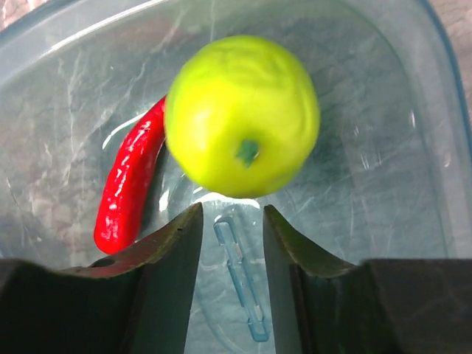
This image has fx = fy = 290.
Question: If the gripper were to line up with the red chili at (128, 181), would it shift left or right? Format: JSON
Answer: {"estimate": "left"}

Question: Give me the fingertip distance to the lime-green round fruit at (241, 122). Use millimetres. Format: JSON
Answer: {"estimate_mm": 54}

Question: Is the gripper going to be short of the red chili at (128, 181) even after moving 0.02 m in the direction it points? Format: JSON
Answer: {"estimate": true}

